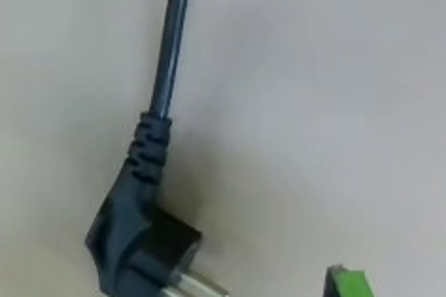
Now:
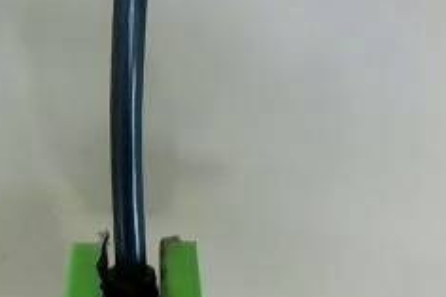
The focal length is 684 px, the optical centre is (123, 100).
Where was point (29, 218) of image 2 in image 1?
[68, 264]
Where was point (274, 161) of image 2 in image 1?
[276, 239]
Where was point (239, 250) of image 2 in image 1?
out of view
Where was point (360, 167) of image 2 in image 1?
[348, 251]
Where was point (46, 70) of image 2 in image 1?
[98, 143]
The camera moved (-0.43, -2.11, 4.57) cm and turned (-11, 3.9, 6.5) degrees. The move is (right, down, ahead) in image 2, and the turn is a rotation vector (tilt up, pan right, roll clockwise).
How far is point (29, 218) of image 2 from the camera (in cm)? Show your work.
Same point in image 1: (68, 264)
Lens distortion: small
With the camera's turn undone = (68, 264) rotated by (11, -3.9, -6.5) degrees = (34, 138)
Disparity in y = 138 - 218 = -80 px
Pixels from centre = 138 - 100 = 38 px
Depth = (focal length * move down - pixels from centre * move ahead) / disparity = (684 * (-2.11) - 38 * 4.57) / (-80) = (-1443.24 - 173.66) / (-80) = -1616.9 / (-80) = 20.2 cm
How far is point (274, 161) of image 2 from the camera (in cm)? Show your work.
Same point in image 1: (276, 239)
Lens distortion: too large to triangulate
Depth by eye ≈ 20.4 cm
